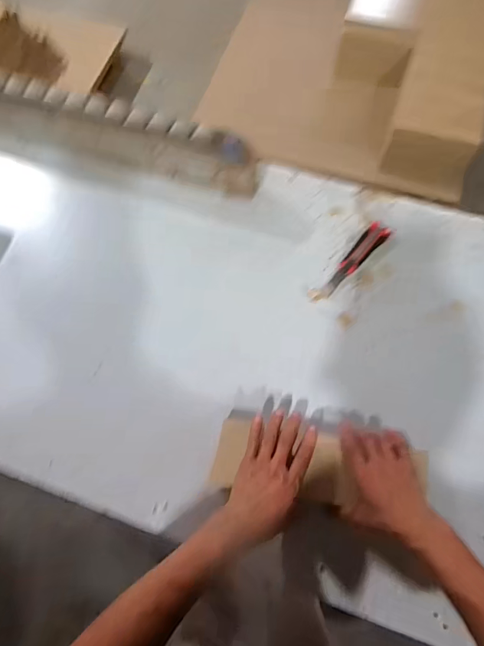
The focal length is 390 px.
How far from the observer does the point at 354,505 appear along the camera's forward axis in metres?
0.534

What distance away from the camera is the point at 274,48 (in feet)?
7.195

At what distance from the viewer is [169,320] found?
2.468 ft

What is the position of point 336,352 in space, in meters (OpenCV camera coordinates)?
(0.170, 0.054, 0.699)

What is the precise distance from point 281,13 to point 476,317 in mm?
2289

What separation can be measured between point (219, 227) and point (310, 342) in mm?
287

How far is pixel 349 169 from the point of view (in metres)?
2.163

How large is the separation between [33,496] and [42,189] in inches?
39.43

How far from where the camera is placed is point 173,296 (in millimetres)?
754

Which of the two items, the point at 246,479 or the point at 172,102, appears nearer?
the point at 246,479

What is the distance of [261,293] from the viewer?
29.75 inches

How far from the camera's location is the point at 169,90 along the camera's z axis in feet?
7.127

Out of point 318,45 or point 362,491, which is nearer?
point 362,491

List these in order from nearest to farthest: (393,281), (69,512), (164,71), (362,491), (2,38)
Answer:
(362,491)
(393,281)
(69,512)
(2,38)
(164,71)

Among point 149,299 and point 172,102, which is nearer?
point 149,299

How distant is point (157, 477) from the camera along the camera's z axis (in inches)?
27.76

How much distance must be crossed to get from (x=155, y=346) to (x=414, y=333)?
1.573 feet

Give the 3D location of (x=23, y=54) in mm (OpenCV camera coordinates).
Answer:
(-946, -1164, 1688)

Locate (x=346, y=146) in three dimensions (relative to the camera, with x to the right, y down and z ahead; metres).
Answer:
(0.561, -0.947, 2.084)

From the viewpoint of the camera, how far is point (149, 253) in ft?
2.457

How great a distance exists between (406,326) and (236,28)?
222.8cm

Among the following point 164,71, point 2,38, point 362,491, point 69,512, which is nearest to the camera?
point 362,491

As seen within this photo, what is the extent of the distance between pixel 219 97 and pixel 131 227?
1867mm
